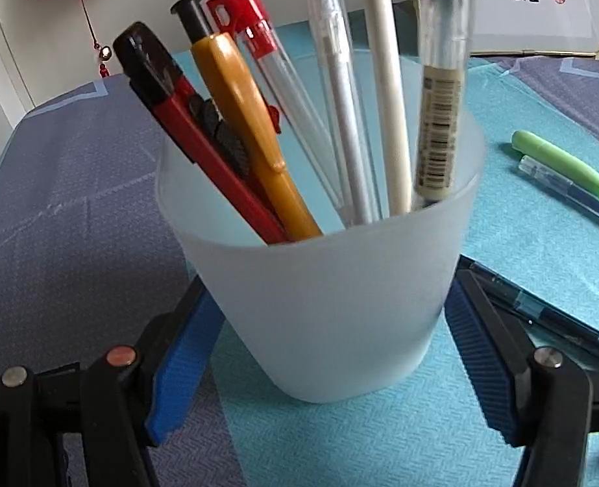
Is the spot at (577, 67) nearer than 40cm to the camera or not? yes
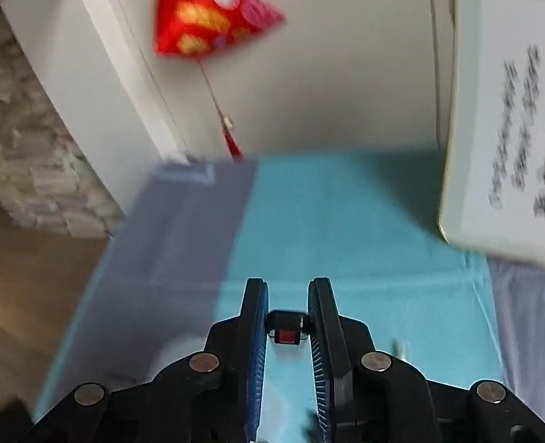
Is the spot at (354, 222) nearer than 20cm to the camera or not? no
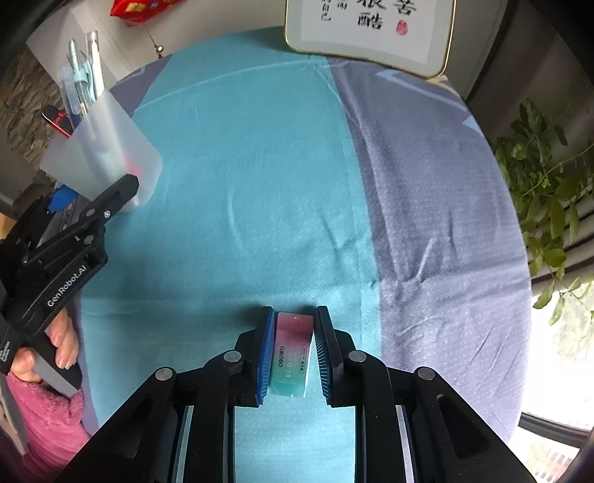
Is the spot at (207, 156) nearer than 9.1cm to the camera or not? no
